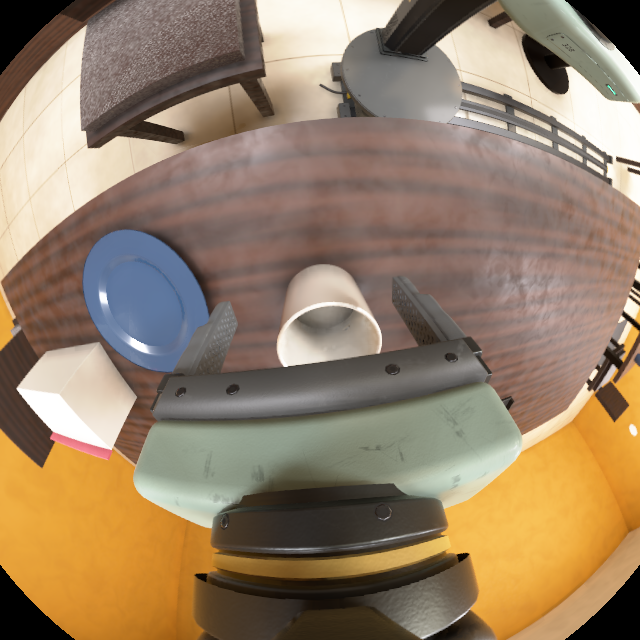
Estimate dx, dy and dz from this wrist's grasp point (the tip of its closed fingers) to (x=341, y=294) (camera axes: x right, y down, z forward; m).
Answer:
(0.023, -0.008, 0.032)

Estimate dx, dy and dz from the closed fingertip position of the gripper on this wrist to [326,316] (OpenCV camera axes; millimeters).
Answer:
(13, 9, 129)

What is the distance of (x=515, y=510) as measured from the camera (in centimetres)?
229.0

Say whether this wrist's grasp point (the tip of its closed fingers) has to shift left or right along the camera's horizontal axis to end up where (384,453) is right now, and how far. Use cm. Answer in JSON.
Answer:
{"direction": "right", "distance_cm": 2.0}

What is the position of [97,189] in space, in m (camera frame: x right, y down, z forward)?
(-1.092, -0.641, 0.706)

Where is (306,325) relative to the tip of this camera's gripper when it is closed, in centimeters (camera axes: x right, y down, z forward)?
(-1.1, 2.0, 13.4)

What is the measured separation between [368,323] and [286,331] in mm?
82

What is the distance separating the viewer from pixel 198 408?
6.6 centimetres

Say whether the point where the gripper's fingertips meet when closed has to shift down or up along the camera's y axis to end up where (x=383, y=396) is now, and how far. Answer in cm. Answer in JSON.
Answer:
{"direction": "down", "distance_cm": 3.4}

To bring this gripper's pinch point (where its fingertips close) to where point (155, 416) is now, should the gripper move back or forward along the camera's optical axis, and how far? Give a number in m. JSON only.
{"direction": "back", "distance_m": 0.099}

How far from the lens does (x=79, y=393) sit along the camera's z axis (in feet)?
0.758

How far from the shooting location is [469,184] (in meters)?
0.214

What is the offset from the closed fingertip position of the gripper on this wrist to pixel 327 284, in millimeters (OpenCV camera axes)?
(12, -18, 47)

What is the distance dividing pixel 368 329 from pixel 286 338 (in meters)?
0.081

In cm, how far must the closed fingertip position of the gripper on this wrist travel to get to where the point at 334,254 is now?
11.3

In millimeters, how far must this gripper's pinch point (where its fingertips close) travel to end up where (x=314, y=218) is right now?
116

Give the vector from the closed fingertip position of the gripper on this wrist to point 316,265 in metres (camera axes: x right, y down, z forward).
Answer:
(0.002, -0.045, 0.093)

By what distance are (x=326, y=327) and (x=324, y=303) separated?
12.2 centimetres

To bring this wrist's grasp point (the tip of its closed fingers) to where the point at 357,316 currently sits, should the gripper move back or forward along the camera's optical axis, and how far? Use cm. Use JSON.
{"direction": "forward", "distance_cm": 11.0}

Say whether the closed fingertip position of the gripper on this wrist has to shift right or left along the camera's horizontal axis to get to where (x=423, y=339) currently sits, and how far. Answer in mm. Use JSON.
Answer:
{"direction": "right", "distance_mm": 59}
